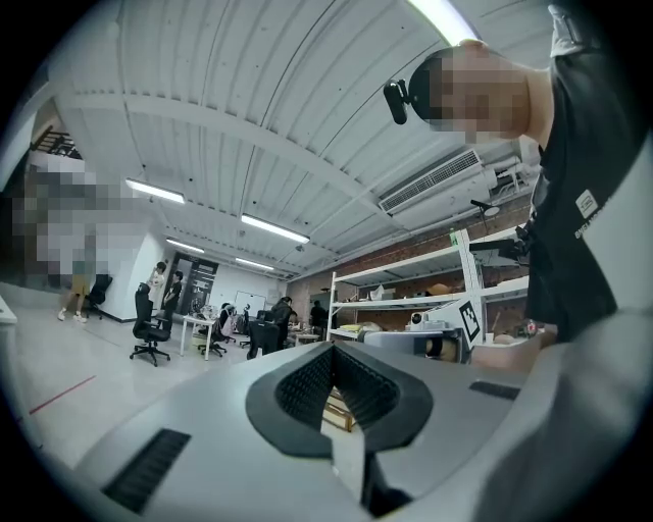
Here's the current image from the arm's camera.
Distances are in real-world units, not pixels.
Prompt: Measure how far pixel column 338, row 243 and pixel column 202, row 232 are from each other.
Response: About 3.77 m

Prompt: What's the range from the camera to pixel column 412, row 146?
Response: About 1.28 m

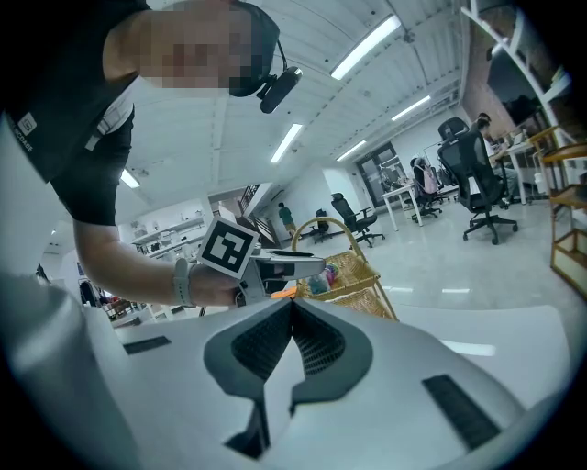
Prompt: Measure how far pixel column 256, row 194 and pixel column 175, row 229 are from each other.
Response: About 3.18 m

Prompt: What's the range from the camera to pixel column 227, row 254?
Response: About 0.16 m

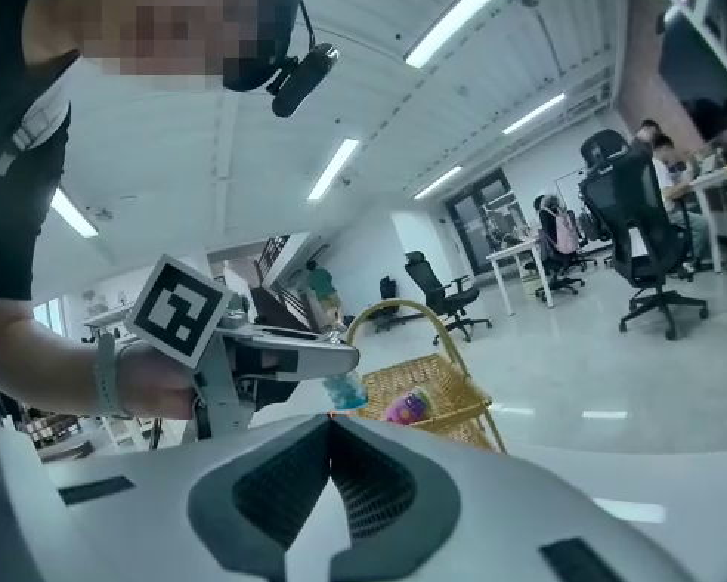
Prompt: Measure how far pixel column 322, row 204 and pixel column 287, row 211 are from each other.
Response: About 0.73 m

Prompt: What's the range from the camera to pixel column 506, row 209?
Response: About 4.87 m

